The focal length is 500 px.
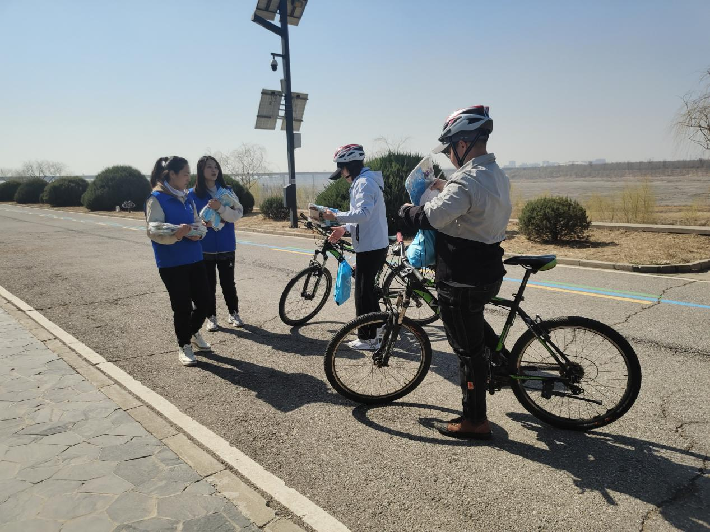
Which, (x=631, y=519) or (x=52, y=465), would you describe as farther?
(x=52, y=465)

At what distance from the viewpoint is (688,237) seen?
12023mm

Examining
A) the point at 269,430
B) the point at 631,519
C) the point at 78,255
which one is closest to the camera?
the point at 631,519

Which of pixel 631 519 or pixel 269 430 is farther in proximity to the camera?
pixel 269 430

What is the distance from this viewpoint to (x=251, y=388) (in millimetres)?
4480

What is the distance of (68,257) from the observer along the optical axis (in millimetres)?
12672

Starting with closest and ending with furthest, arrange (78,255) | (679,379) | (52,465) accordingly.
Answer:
(52,465) → (679,379) → (78,255)

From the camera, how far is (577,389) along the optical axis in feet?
11.6

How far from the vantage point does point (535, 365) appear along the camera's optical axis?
359cm

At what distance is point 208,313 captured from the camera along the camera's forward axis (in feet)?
18.1

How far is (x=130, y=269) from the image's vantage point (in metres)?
10.8

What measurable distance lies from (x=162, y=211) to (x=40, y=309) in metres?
3.93

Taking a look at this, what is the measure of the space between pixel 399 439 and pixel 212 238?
11.9 feet

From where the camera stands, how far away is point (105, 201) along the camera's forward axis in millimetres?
35750

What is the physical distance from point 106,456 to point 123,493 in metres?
0.49

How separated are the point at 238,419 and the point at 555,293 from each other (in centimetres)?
568

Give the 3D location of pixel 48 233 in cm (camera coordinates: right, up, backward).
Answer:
(-1150, 121, -1875)

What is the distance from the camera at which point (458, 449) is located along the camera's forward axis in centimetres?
341

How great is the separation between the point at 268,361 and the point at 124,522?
259 cm

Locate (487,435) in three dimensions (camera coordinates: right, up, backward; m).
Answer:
(0.93, -1.19, -3.49)

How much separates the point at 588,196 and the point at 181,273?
3608cm

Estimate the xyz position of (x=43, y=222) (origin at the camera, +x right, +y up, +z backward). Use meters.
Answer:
(-15.41, 2.18, -24.77)
